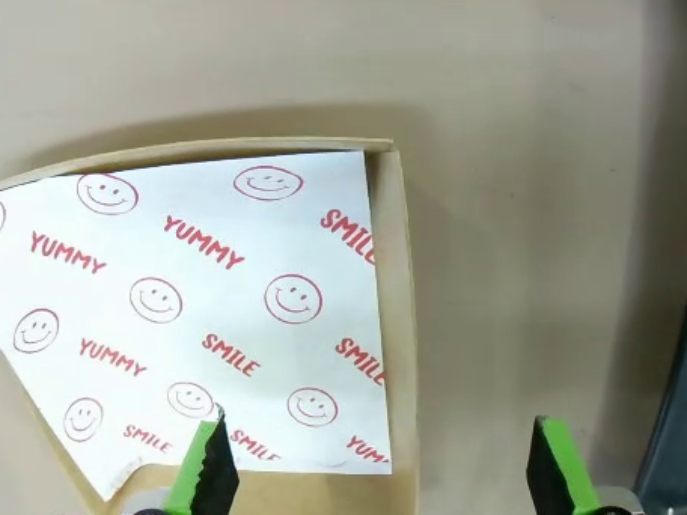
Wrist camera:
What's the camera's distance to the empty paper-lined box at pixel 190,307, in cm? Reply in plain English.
In camera coordinates, the empty paper-lined box at pixel 190,307 has a depth of 17 cm.
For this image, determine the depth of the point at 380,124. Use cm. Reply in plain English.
The camera is separated from the point at 380,124 by 14 cm.
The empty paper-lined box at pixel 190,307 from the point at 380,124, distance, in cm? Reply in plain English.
The Euclidean distance from the empty paper-lined box at pixel 190,307 to the point at 380,124 measures 8 cm.
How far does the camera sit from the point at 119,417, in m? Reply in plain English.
The distance from the camera to the point at 119,417 is 0.19 m.
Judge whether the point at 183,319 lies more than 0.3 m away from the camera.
Nope.
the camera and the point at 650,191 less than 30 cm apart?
Yep.
